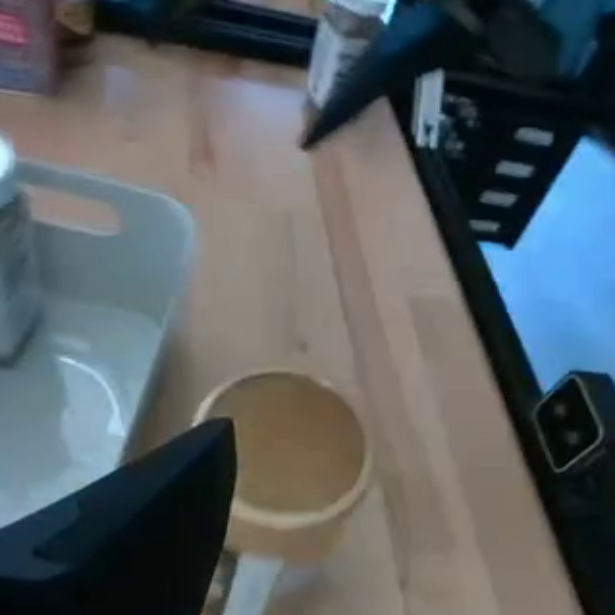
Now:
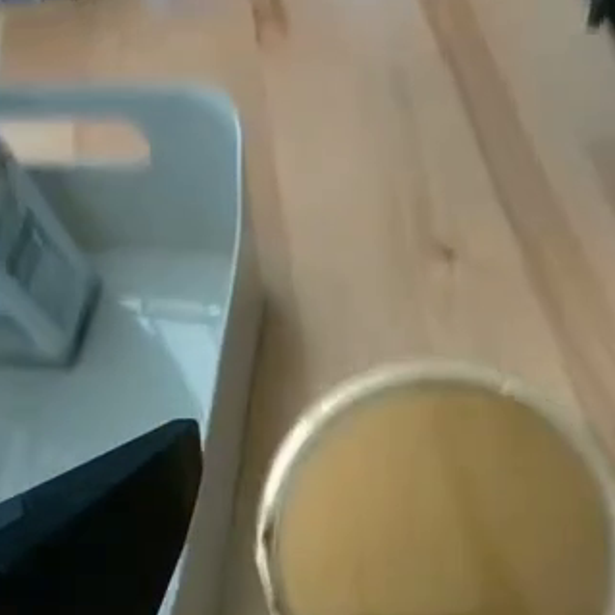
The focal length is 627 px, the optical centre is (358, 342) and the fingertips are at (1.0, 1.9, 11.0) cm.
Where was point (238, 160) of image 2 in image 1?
[184, 254]
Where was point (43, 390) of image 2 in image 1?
out of view
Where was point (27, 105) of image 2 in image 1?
[45, 181]
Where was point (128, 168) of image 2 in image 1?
[98, 238]
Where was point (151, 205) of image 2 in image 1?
[105, 267]
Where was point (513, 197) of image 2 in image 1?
[354, 321]
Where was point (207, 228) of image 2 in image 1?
[140, 294]
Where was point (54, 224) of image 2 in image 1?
[34, 263]
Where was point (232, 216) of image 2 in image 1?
[163, 290]
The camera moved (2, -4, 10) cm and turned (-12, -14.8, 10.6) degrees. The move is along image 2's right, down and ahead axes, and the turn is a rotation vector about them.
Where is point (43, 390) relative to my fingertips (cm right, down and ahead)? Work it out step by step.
In image 1: out of view, so can't triangulate
Estimated depth: about 23.5 cm
Right of the camera = (x - centre x) * depth / focal length = (43 - 358) * 23.5 / 627 = -11.8 cm
Down from the camera = (y - centre y) * depth / focal length = (390 - 342) * 23.5 / 627 = 1.8 cm
Offset = (right, down, depth) - fingertips = (-11.8, 1.8, 23.5) - (1.0, 1.9, 11.0) = (-12.8, -0.1, 12.5) cm
Between the fingers? no
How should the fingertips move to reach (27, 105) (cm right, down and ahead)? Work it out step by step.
In image 1: (45, 181)
Lens distortion: small
With the camera's turn undone = (45, 181) rotated by (12, 14.8, -10.6) degrees = (179, 101)
Disparity in x = 179 - 27 = 152 px
Pixels from centre = 179 - 358 = -179 px
Depth = (focal length * move right - pixels from centre * move ahead) / disparity = (627 * 2 - (-179) * 10) / 152 = (1254 - (-1790)) / 152 = 3044 / 152 = 20.0 cm
Right of the camera: about -10.7 cm
Down from the camera: about -7.7 cm
Offset = (right, down, depth) - fingertips = (-10.7, -7.7, 20.0) - (1.0, 1.9, 11.0) = (-11.7, -9.6, 9.0) cm
Between the fingers? no
